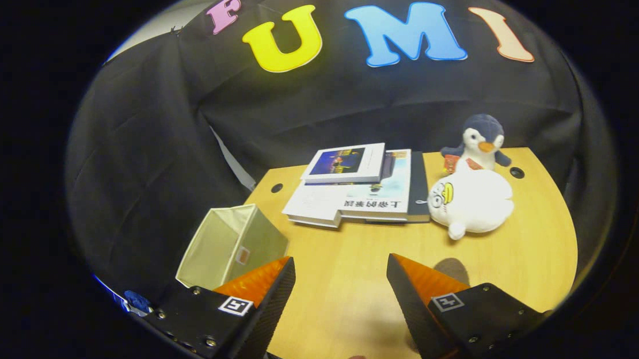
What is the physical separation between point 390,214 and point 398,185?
9.0 cm

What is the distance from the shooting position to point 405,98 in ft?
1.743

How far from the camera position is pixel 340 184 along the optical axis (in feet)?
1.654

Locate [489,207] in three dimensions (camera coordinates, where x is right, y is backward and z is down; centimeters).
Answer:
(30.6, -23.8, 5.7)

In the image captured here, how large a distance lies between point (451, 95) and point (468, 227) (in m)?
0.483

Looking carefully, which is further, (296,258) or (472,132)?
(296,258)

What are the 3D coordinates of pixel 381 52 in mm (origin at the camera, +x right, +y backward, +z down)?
(181, -451, -473)

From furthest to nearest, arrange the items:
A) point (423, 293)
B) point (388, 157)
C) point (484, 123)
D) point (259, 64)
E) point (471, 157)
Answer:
1. point (259, 64)
2. point (388, 157)
3. point (471, 157)
4. point (484, 123)
5. point (423, 293)

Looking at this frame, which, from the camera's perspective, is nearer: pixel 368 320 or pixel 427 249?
pixel 368 320

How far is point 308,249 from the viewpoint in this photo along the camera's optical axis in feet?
1.482

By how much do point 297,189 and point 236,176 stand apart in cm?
79.5

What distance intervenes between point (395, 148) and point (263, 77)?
0.640 meters

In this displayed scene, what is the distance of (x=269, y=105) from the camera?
0.753 metres

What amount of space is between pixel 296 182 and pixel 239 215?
1.093ft

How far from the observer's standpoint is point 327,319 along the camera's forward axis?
279 millimetres

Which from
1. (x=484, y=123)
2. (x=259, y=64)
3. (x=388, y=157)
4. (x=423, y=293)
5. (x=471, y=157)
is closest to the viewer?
(x=423, y=293)

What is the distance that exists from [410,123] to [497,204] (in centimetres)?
45.2

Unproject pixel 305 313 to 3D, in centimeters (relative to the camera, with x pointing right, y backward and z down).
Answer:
(-4.0, -30.5, 32.4)

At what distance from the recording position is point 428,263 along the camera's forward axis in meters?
0.298

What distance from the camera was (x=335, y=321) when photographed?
269 millimetres

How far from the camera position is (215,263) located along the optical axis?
434 millimetres

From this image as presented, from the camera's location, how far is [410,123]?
0.583 meters
